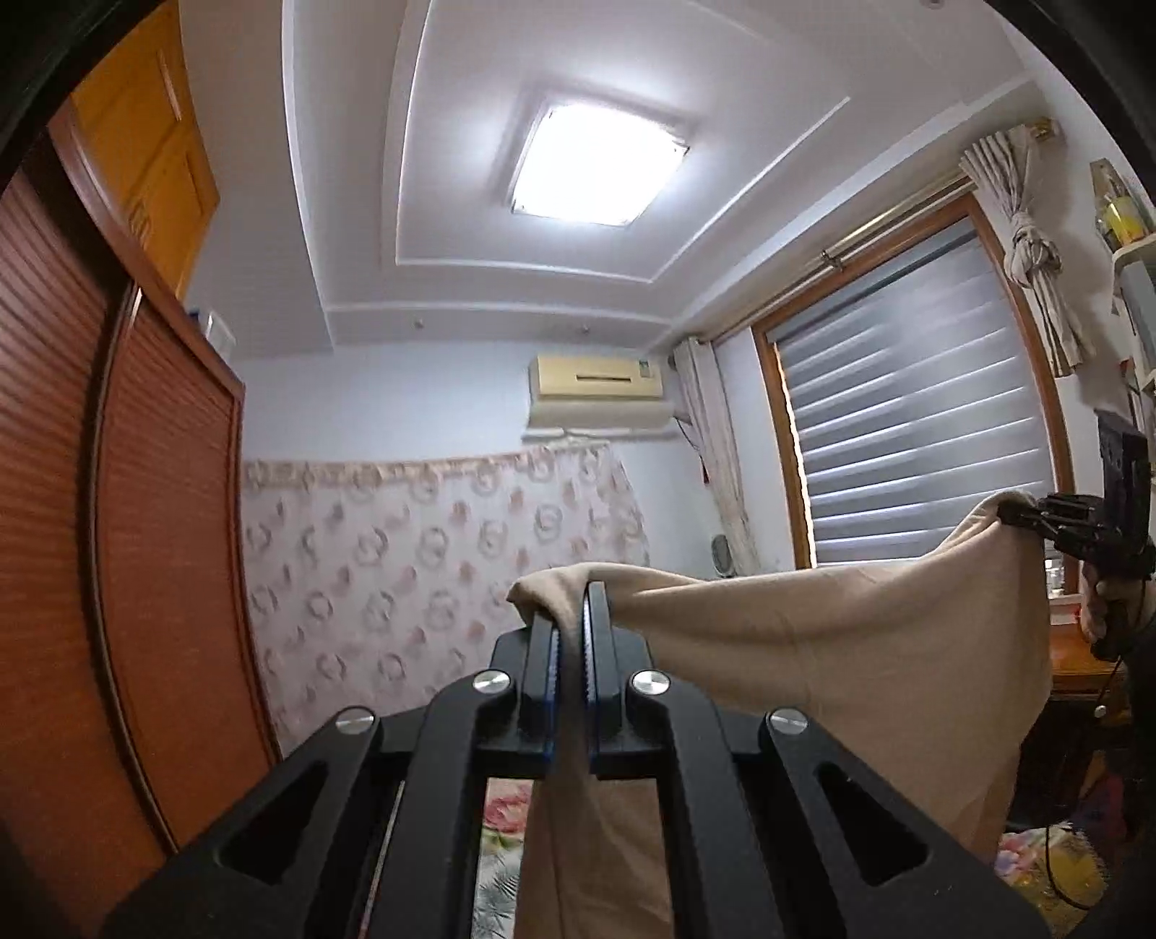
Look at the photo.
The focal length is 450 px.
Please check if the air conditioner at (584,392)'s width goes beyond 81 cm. No.
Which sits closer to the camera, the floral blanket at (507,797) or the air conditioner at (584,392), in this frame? That would be the floral blanket.
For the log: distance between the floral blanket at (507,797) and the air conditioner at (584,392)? About 1974 mm apart.
